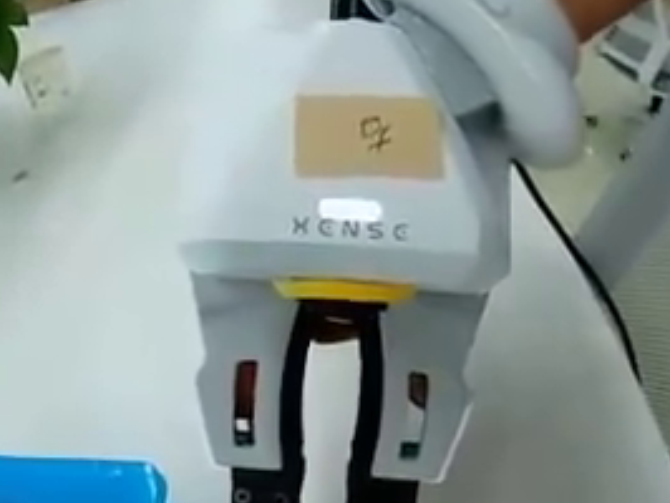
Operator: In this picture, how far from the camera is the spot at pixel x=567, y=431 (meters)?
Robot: About 0.246 meters
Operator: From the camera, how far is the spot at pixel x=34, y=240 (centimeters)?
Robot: About 39.7 centimeters
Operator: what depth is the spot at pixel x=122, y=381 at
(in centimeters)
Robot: About 28.3 centimeters
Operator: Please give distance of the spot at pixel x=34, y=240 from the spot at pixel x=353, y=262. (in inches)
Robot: About 15.7 inches
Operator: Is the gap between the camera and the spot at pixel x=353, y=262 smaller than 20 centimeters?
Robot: Yes
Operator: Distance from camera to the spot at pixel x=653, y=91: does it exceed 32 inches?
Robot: Yes
